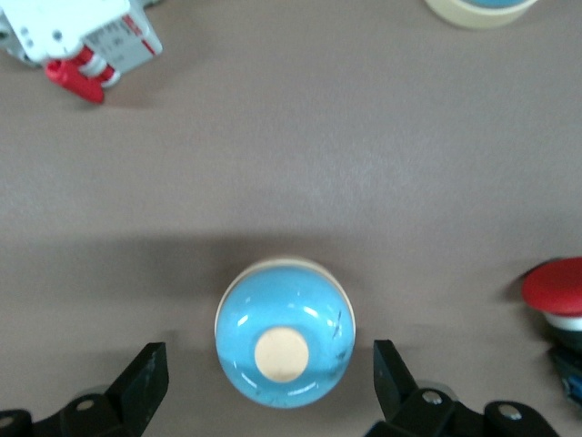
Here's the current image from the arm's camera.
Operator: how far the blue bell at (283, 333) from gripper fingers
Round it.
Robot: 4 cm
